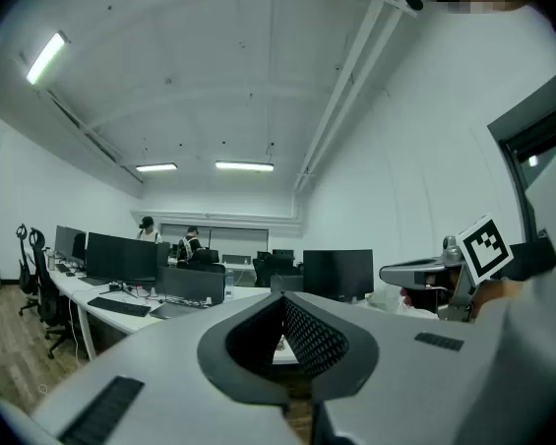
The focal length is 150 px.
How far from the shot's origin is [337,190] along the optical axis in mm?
2265

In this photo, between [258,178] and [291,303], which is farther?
[258,178]

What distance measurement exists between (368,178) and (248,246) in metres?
3.50

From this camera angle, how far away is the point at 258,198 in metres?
3.97

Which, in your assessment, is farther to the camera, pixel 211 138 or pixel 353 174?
pixel 211 138

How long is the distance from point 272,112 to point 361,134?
1.54 m

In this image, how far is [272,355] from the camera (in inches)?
3.49

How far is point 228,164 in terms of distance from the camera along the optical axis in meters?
2.74

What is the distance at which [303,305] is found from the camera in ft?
0.28

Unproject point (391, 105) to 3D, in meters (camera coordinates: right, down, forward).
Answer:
(1.092, -1.122, 0.982)

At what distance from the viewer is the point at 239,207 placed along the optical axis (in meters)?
3.92

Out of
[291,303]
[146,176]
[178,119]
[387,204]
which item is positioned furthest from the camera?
[146,176]

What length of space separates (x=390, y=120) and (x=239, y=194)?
3.64m

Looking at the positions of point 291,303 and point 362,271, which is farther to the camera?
point 362,271

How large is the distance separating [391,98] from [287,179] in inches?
127.93

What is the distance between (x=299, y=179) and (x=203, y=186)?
2.76m

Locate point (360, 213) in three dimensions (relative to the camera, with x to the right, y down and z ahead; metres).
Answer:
(0.986, -0.108, 1.626)

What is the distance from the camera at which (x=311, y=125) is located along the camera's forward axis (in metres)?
2.42

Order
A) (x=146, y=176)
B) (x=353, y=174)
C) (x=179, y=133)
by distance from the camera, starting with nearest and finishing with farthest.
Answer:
1. (x=353, y=174)
2. (x=179, y=133)
3. (x=146, y=176)

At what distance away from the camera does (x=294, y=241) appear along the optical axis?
4139mm

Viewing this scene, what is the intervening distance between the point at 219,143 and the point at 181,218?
2.36 metres

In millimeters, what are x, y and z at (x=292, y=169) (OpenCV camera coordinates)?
(391, -1401, 3777)

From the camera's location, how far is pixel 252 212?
3.90 meters
